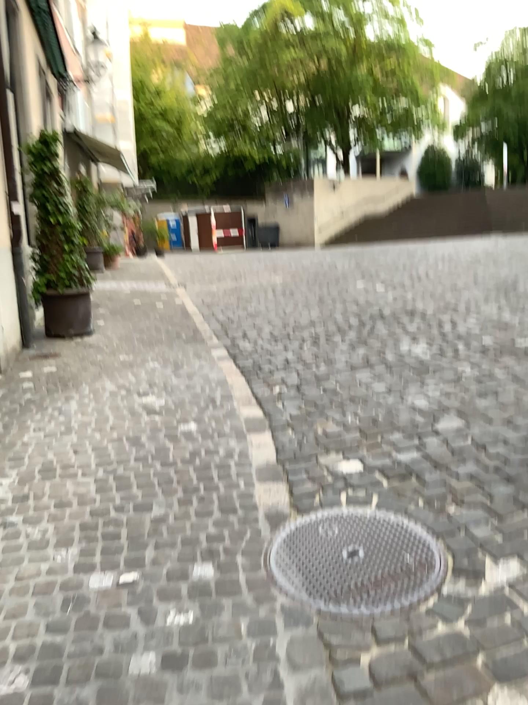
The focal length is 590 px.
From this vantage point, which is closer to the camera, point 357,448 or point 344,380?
point 357,448

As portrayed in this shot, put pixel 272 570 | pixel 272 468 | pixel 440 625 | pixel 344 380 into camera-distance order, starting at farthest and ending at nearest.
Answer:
1. pixel 344 380
2. pixel 272 468
3. pixel 272 570
4. pixel 440 625

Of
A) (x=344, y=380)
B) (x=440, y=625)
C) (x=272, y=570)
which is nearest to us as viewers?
(x=440, y=625)

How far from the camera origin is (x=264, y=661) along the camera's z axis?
1872 mm

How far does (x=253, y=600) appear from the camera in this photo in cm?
217

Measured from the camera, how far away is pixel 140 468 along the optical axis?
10.4 ft

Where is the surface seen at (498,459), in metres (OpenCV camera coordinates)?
(1.23, 0.58, 3.11)

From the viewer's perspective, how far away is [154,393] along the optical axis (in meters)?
4.42

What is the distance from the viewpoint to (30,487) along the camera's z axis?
2984 millimetres

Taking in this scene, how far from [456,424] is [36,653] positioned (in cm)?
264

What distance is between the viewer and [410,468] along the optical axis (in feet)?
10.3

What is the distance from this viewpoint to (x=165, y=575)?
7.57 ft

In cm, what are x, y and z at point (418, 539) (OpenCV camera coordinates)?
(65, 80, 248)

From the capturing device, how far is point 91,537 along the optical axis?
2.55 metres

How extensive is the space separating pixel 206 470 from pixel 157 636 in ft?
4.01

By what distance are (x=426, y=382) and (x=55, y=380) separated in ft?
9.72

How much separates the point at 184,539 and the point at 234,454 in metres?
0.88

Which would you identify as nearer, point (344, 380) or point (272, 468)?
point (272, 468)

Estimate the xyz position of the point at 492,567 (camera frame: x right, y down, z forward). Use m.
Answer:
(0.88, 0.84, 2.27)

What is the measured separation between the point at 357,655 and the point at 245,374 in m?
3.15

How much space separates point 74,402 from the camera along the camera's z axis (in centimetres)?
427

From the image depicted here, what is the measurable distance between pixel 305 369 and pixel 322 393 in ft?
2.02
